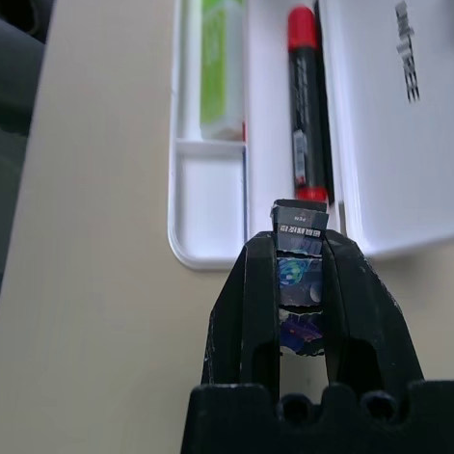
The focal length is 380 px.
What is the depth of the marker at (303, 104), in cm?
21.0
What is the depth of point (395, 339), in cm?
7.9
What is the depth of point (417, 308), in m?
0.208
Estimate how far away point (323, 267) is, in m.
0.110
